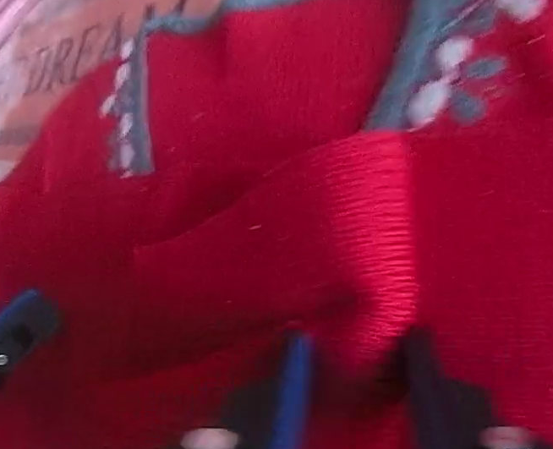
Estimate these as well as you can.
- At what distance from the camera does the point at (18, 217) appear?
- 30.7 centimetres
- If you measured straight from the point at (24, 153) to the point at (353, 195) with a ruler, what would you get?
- 29.7 centimetres
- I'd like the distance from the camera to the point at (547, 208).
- 11.0 centimetres
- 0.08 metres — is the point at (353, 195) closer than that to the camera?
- no
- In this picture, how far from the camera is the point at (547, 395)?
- 10.1 centimetres
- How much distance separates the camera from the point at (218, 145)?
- 20.0 centimetres
